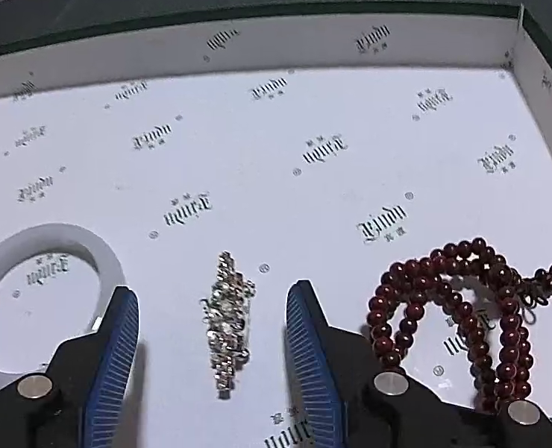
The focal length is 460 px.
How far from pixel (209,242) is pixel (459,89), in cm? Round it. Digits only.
13

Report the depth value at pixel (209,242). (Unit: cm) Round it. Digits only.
16

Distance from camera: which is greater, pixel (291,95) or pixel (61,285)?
pixel (291,95)

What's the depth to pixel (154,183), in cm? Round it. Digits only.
18

